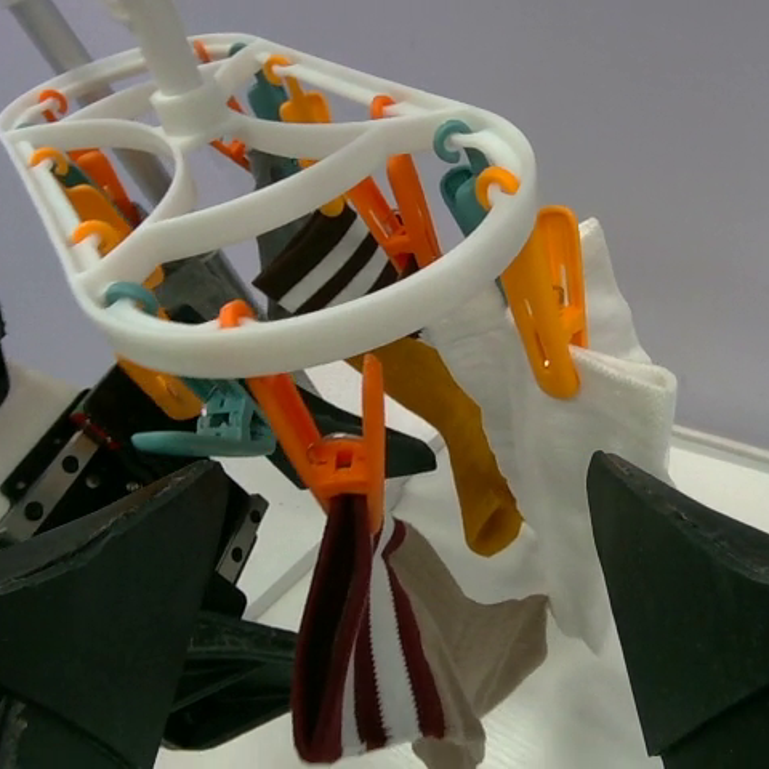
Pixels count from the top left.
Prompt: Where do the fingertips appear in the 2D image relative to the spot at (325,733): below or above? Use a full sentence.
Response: The fingertips appear above the spot at (325,733) in the 2D image.

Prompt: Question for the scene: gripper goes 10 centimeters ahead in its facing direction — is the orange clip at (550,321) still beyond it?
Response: No

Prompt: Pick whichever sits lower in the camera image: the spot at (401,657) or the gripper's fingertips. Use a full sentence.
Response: In the camera image, the spot at (401,657) appears lower than the gripper's fingertips.

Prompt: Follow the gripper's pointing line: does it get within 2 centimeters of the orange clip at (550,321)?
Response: No

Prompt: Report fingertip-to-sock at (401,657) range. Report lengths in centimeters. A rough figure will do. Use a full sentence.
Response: Right now, the sock at (401,657) is 5 centimeters from the gripper tips.

